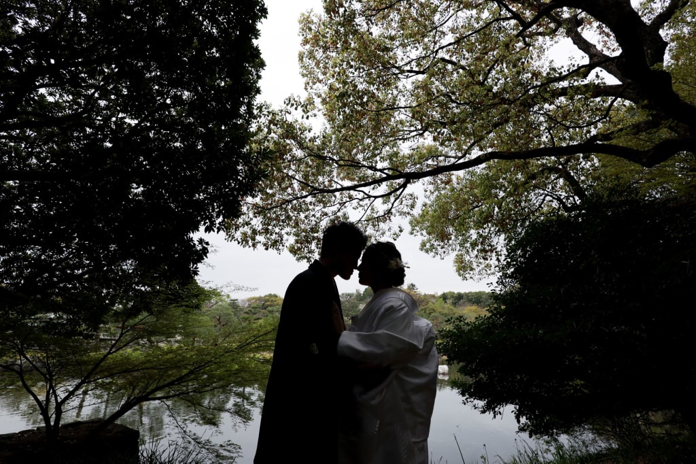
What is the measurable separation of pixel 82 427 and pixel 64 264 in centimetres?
449

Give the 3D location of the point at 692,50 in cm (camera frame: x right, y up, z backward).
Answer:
(547, 288, -577)

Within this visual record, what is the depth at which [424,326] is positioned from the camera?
1957mm

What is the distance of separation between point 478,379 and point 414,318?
2981 millimetres

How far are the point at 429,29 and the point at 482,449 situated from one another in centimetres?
983

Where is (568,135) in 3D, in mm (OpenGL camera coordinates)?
(3639, 1587, -6000)

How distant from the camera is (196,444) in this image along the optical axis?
20.3 ft

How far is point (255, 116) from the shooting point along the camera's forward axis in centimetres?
351

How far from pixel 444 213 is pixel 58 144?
28.7 ft

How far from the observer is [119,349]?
17.9 ft

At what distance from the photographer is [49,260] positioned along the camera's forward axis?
9.35 ft

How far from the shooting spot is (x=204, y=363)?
547 centimetres

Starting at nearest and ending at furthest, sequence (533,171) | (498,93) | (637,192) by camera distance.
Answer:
(637,192)
(498,93)
(533,171)

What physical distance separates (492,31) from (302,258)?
17.7 ft

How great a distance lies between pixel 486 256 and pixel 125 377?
866 centimetres

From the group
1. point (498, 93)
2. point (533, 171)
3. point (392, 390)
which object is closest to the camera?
point (392, 390)

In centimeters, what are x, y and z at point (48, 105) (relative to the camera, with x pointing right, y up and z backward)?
(-255, 108, -310)

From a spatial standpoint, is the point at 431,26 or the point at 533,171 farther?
the point at 533,171

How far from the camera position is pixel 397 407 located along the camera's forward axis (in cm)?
178

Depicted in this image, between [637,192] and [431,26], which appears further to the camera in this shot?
[431,26]

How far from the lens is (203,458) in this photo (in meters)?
5.71

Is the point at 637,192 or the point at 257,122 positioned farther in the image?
the point at 257,122

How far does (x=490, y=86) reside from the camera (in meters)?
5.04
